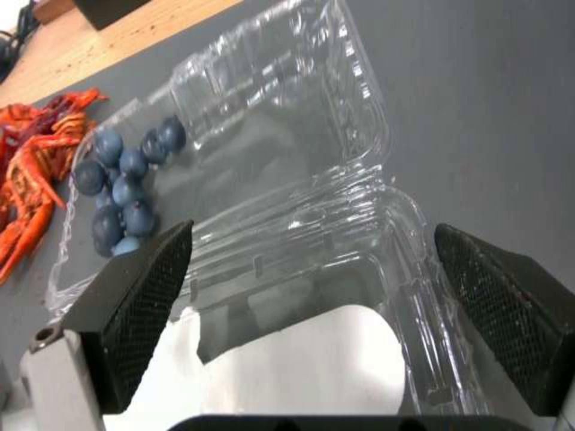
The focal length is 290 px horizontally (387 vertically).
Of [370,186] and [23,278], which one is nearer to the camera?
[370,186]

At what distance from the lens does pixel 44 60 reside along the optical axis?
0.447 metres

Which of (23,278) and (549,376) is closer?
(549,376)

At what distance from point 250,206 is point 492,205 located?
0.125 m

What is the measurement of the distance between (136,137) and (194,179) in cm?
9.0

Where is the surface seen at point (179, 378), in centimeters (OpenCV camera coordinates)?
(-4.4, 4.8, 11.7)

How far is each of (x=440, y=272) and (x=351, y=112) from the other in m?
0.090

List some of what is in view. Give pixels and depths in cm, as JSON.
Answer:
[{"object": "lid", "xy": [335, 324], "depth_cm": 10.6}]

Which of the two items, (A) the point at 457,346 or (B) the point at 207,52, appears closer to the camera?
(A) the point at 457,346

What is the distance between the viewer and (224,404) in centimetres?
10.9

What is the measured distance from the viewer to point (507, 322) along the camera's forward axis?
81 millimetres

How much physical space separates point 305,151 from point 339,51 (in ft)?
0.226

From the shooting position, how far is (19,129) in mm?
310

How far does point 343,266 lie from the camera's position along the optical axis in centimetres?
14.3

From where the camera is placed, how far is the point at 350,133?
0.174m

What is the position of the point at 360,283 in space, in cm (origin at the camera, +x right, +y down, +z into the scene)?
(3.4, 2.2, 13.7)

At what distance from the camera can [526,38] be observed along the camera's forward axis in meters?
0.157

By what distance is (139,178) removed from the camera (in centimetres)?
21.2
